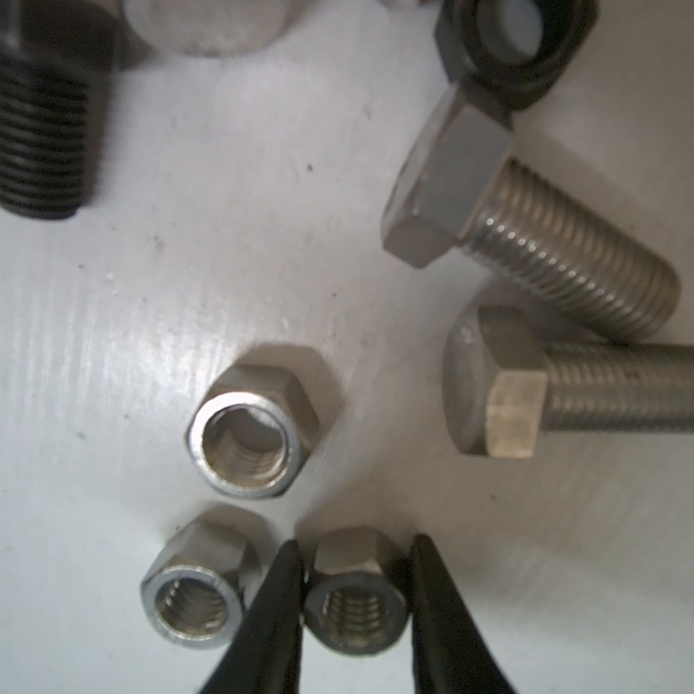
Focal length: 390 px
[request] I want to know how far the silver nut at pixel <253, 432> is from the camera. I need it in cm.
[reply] 8.6 cm.
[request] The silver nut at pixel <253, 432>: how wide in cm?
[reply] 2.3 cm.
